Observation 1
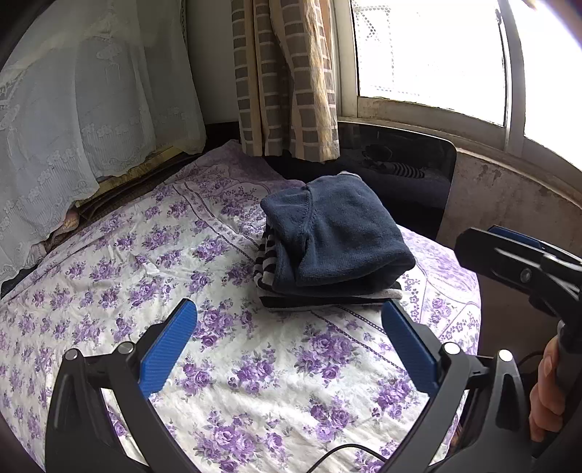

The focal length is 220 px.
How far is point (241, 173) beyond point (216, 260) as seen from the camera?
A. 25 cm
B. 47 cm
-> A
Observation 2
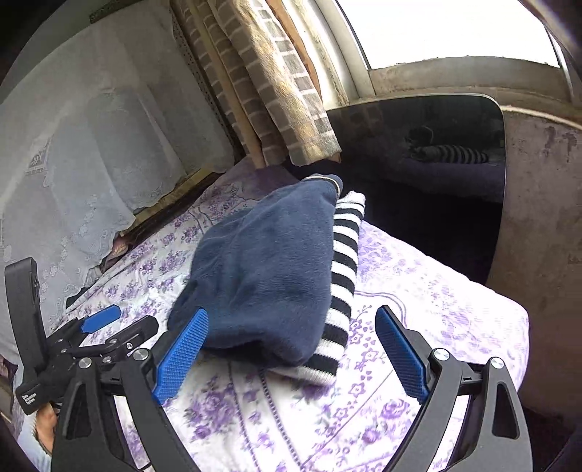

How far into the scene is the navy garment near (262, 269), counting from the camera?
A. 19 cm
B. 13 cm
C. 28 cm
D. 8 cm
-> A
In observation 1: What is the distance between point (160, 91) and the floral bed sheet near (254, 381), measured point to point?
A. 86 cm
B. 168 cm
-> A
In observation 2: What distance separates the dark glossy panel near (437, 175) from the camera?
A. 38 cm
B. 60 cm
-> A
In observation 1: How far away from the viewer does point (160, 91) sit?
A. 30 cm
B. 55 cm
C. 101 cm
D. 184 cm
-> B
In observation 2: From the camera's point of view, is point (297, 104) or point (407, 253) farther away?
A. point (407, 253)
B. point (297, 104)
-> B
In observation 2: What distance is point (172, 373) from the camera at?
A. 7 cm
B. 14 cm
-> A
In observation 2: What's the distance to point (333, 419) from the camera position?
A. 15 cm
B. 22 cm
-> A
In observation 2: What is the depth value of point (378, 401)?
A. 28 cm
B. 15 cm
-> B
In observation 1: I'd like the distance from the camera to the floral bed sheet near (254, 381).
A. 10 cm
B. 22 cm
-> B
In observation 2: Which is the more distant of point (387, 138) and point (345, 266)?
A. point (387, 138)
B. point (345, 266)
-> A
